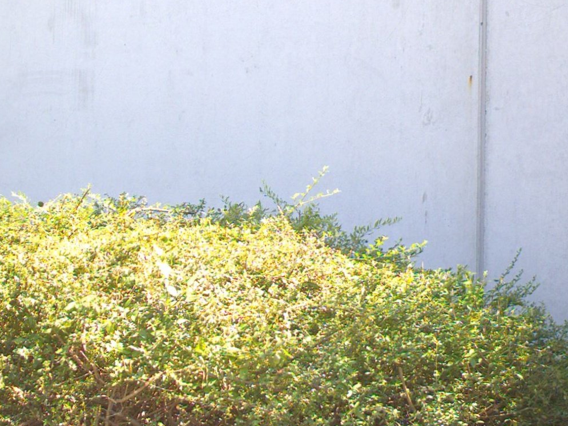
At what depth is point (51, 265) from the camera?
18.5ft

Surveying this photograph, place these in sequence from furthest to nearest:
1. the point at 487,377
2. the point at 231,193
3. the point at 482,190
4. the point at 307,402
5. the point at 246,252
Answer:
the point at 231,193 > the point at 482,190 > the point at 246,252 > the point at 487,377 > the point at 307,402

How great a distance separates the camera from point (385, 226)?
7700mm

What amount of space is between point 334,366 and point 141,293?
65 centimetres

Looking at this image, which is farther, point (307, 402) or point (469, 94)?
point (469, 94)

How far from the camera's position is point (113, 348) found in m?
5.11

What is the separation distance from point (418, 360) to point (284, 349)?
0.43m

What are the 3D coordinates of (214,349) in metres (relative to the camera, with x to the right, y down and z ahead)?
(-0.18, 0.35, 5.10)

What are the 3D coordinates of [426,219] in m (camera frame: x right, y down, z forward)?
(0.55, 0.03, 7.58)

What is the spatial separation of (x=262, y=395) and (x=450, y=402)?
0.50 meters

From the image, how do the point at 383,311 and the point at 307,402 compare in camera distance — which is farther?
the point at 383,311

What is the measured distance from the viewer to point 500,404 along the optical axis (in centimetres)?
543

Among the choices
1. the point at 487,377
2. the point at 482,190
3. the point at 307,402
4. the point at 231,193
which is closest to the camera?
the point at 307,402

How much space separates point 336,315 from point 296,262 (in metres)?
0.49

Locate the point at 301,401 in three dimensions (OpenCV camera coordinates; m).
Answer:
(0.04, 0.47, 4.95)

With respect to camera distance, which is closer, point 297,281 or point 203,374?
point 203,374

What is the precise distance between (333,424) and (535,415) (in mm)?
763

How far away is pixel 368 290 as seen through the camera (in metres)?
5.75

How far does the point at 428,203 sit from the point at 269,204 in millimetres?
744

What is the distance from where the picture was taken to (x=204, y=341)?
16.7 ft

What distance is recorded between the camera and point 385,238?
20.9ft

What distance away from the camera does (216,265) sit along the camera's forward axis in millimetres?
5545

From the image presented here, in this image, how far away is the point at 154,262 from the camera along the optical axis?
17.8 ft
